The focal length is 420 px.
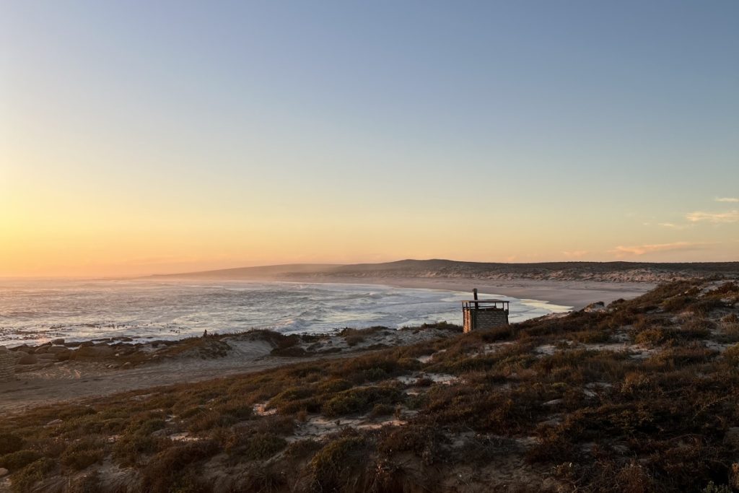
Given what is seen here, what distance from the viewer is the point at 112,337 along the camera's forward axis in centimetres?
3634

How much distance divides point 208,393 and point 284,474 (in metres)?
9.12

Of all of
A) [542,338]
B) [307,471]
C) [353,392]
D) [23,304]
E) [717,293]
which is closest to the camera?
[307,471]

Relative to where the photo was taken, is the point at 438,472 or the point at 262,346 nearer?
the point at 438,472

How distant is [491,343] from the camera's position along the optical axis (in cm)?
1764

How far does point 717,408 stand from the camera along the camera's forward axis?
7305 mm

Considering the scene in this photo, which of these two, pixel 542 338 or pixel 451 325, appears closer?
pixel 542 338

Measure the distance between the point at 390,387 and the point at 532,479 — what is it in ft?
18.6

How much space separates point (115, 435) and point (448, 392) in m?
8.94

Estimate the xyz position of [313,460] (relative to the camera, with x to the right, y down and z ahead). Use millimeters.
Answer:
(-989, 3779, 7418)

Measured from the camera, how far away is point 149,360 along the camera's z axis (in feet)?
87.6

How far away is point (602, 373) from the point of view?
33.8 feet

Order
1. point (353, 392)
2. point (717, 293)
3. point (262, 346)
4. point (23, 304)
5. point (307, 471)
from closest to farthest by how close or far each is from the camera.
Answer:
point (307, 471)
point (353, 392)
point (717, 293)
point (262, 346)
point (23, 304)

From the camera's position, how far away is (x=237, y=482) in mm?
7453

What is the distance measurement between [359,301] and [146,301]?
3759cm

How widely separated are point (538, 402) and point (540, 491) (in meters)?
3.20

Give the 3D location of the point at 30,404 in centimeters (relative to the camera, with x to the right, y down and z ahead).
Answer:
(-1495, 697, 1850)

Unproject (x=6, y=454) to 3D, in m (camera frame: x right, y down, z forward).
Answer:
(-8.97, 5.13, 10.35)

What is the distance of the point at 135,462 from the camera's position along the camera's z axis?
883 centimetres

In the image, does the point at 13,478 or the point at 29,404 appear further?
the point at 29,404

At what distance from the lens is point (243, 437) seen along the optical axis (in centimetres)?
880

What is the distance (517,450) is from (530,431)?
0.72m

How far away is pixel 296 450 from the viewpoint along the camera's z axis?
7.92 m
